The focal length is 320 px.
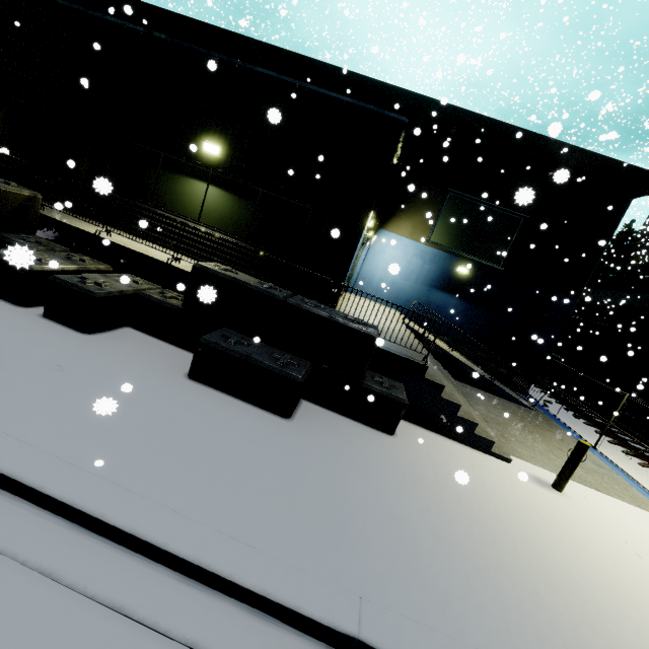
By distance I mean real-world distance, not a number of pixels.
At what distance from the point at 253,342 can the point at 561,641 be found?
223 inches

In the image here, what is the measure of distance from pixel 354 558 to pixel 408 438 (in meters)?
3.45

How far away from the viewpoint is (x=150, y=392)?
4.96 meters

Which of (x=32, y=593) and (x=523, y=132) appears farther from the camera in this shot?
(x=523, y=132)

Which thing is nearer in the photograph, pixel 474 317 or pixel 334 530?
pixel 334 530

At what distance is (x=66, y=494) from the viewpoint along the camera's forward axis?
9.82ft

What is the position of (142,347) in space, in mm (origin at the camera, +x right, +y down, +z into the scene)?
(-3504, 439, 6246)

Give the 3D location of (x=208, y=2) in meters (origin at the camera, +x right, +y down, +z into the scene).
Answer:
(-2.19, -6.06, 6.11)

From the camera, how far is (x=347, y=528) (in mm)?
3822

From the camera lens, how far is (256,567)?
297 centimetres

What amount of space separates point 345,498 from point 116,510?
261 cm

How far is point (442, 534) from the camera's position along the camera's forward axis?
430cm

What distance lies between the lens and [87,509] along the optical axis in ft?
9.68

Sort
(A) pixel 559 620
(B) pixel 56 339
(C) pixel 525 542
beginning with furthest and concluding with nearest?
(B) pixel 56 339 → (C) pixel 525 542 → (A) pixel 559 620

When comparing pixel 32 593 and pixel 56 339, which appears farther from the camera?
pixel 56 339

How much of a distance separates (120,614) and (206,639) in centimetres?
71

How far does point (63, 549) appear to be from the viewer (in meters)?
2.76

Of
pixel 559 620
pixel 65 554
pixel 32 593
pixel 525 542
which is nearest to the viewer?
pixel 32 593

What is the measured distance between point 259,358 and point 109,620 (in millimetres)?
3588

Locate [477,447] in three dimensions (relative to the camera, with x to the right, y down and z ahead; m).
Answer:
(3.42, 2.76, 7.27)

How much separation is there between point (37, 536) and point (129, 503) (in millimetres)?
681

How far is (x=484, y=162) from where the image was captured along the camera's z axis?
15156 mm

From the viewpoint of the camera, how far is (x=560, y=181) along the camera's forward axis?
3.84 meters
